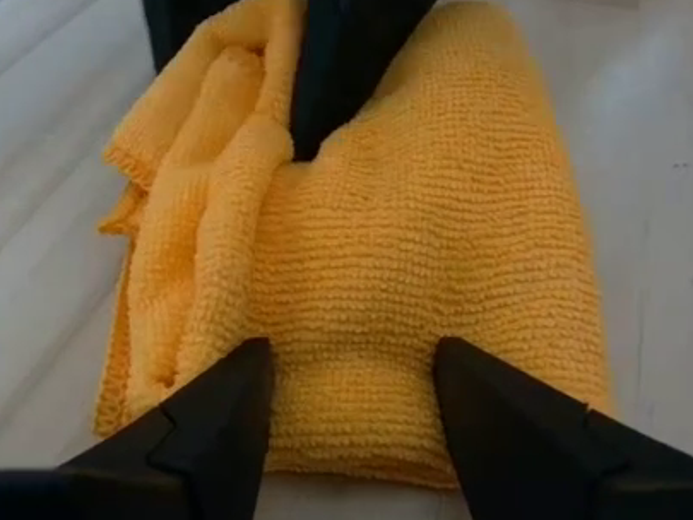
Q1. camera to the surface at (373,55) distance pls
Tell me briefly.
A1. 11.8 cm, roughly.

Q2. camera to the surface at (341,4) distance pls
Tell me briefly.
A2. 11.0 cm, roughly.

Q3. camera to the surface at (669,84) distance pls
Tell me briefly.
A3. 17.7 cm, roughly.

